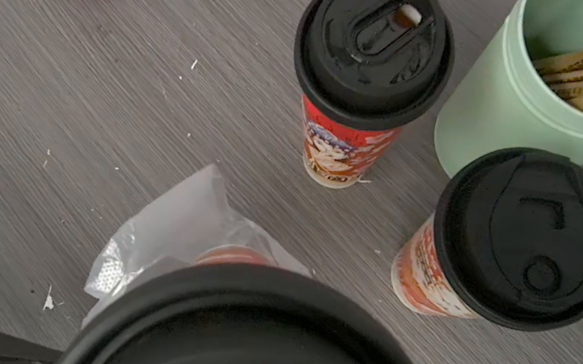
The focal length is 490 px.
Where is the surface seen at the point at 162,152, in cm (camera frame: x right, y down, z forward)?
(-12.2, -2.5, 44.7)

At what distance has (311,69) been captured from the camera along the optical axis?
0.285 metres

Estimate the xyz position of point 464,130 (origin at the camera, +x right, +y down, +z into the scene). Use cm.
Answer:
(13.0, -3.6, 40.0)

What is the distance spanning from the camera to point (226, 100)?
462mm

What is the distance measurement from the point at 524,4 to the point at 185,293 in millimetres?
328

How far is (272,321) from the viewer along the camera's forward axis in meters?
0.089

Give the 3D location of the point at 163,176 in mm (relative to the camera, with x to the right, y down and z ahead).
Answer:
(-120, -4, 442)

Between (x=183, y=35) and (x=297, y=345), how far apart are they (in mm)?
438

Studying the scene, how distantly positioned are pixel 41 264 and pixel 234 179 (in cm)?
18.7

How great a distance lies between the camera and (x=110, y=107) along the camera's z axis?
18.00 inches

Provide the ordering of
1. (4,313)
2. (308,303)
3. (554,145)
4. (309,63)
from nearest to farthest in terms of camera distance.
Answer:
(308,303) < (309,63) < (554,145) < (4,313)

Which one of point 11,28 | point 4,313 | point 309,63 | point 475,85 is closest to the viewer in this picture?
point 309,63

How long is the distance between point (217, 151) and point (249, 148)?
1.14 inches

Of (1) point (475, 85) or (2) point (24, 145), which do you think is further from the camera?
(2) point (24, 145)

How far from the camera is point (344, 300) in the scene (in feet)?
0.311

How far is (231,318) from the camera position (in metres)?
0.088

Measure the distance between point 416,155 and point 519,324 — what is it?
8.66 inches

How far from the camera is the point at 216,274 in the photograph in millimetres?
91

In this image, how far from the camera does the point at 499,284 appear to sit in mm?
244

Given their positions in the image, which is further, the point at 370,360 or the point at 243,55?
the point at 243,55

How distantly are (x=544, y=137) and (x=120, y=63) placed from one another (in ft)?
1.191

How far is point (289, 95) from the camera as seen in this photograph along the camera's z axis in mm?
466

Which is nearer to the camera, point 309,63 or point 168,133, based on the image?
point 309,63
